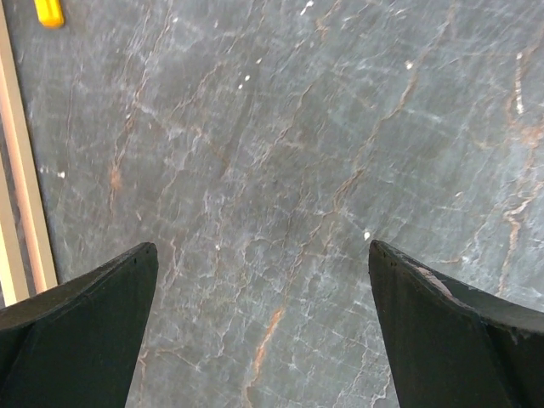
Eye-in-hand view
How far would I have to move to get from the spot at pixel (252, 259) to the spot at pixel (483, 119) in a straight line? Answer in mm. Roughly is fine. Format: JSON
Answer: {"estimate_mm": 169}
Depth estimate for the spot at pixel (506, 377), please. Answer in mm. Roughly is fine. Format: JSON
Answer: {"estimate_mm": 64}
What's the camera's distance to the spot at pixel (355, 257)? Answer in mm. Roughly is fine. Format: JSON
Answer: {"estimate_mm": 240}
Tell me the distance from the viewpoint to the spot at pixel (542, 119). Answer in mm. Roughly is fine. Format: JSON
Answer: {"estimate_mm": 201}
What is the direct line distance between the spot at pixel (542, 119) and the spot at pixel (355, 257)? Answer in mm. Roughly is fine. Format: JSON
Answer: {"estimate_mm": 130}
